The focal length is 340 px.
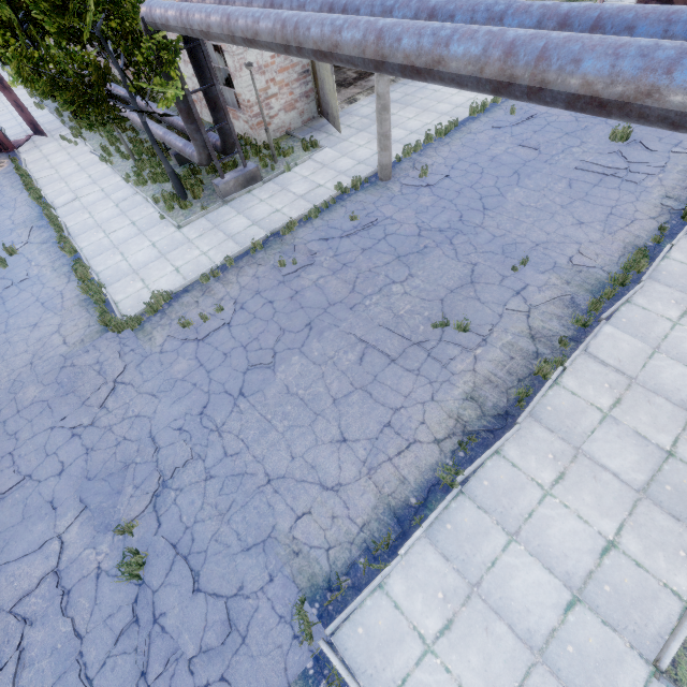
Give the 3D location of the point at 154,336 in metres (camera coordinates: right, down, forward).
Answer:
(-5.05, -0.19, 9.16)

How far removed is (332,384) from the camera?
24.8 feet

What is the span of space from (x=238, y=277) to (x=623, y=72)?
9.09 metres

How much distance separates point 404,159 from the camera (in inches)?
516

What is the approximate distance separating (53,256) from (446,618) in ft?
51.1

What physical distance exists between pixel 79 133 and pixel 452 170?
2104cm

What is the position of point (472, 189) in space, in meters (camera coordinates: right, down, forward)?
(4.27, -5.08, 11.33)

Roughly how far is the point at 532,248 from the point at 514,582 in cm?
786

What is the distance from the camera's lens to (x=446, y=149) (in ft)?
43.1

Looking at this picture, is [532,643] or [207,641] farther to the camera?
[207,641]

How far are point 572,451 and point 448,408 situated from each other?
221cm

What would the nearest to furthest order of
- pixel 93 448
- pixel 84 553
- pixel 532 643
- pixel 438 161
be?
pixel 532 643 → pixel 84 553 → pixel 93 448 → pixel 438 161

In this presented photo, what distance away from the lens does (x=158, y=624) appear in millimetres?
5375

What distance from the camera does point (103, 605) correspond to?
18.4 ft

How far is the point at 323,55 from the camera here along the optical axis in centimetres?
532

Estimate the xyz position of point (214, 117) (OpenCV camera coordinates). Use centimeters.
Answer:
(-451, -788, 1198)

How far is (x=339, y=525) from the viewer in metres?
5.88

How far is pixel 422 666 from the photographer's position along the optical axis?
4707mm

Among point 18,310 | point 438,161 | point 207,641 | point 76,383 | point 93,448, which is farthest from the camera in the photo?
point 438,161

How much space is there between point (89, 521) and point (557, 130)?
60.1ft

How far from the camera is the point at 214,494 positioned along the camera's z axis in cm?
647

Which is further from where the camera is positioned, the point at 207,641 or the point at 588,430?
the point at 588,430
